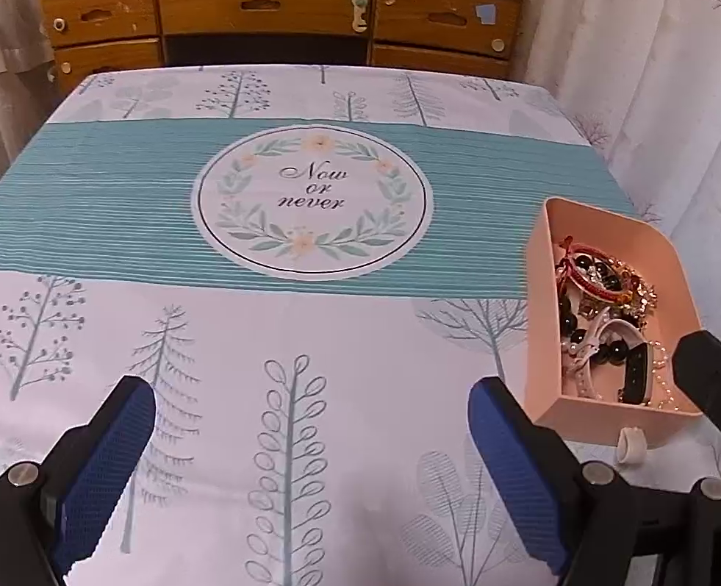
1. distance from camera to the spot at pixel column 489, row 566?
Roughly 202 mm
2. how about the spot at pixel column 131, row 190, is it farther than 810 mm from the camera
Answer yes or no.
No
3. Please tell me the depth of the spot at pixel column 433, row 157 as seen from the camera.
Roughly 421 mm
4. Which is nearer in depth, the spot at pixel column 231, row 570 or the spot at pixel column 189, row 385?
The spot at pixel column 231, row 570
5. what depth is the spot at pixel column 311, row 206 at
Roughly 359 mm
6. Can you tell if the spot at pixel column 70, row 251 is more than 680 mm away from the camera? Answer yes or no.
No
